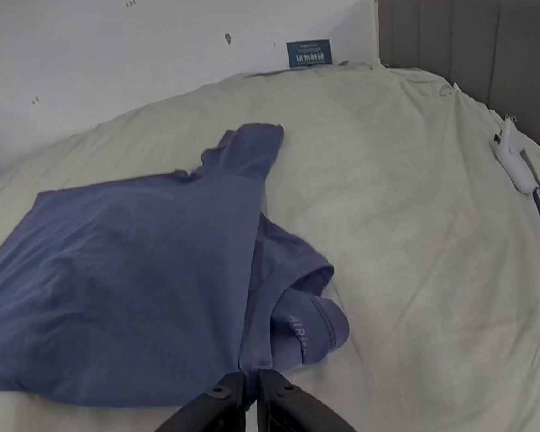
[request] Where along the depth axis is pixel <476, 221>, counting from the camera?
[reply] 228 mm
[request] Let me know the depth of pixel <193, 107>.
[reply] 660 mm
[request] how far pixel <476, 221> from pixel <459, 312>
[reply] 118 mm
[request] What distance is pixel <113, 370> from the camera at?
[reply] 163 mm
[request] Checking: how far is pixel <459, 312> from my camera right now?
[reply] 165 mm
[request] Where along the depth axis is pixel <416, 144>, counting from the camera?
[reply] 341 mm
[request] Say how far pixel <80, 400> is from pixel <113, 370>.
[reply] 48 mm
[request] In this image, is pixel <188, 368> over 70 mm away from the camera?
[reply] Yes
